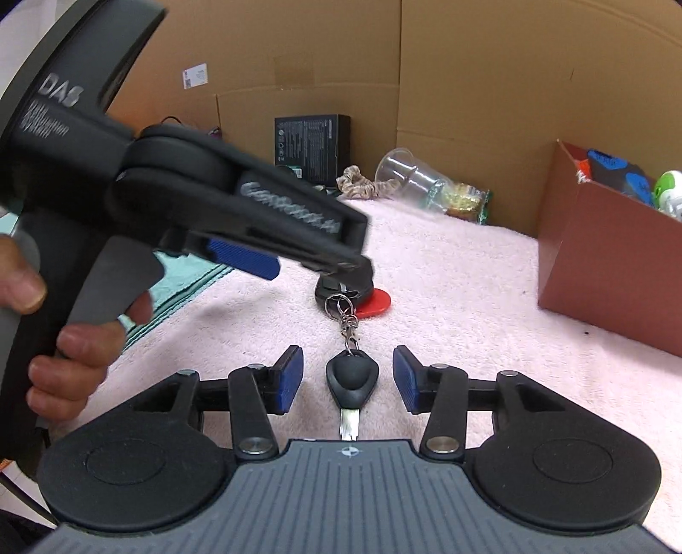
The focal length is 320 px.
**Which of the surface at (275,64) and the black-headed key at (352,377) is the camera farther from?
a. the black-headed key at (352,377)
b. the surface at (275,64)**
b.

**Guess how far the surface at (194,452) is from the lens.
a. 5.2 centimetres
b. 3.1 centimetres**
a.

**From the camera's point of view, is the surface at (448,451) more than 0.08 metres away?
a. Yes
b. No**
b.

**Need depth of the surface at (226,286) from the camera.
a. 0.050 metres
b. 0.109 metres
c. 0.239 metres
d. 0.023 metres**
c.

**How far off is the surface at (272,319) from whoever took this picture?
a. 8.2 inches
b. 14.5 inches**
a.

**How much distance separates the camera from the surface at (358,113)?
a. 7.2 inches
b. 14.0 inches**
b.

